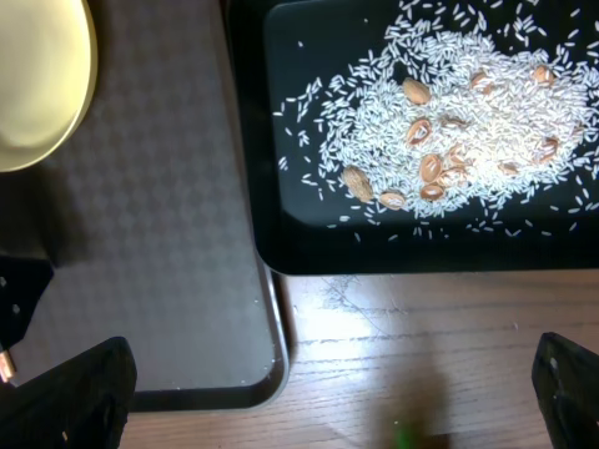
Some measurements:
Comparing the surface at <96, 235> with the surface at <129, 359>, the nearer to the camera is the surface at <129, 359>.
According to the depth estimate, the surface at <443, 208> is 27.8 centimeters from the camera.
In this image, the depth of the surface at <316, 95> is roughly 27.6 centimeters.
